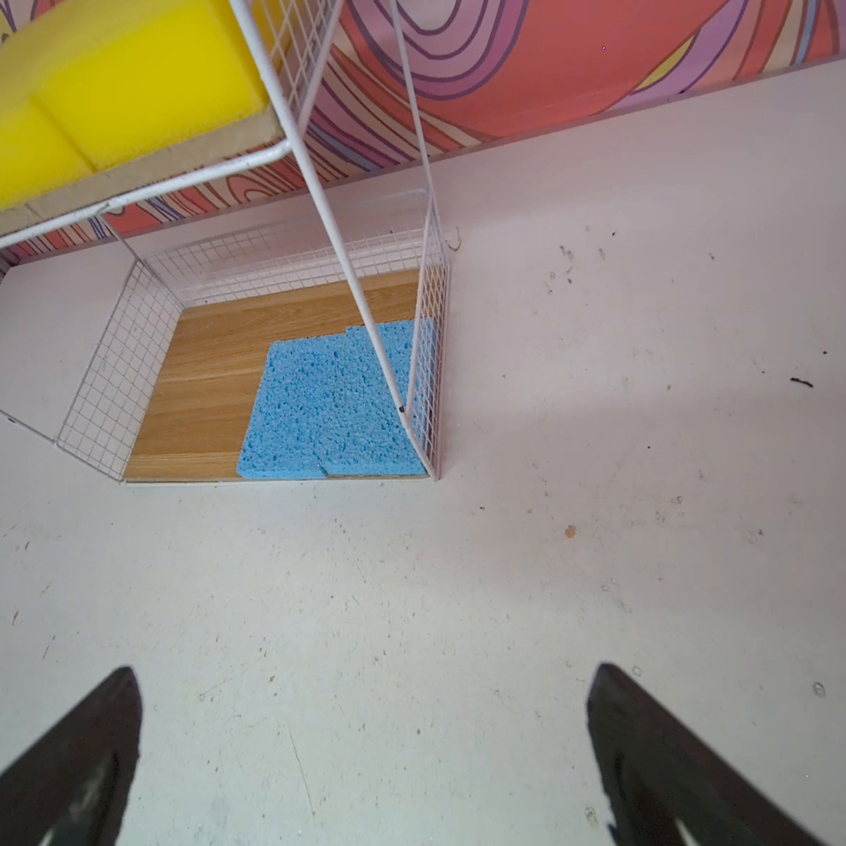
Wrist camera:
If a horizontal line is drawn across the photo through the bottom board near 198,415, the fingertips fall below it.
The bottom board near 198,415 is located 38.2 centimeters from the end effector's fingertips.
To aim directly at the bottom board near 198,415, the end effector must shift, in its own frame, down.
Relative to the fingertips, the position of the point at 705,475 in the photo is higher.
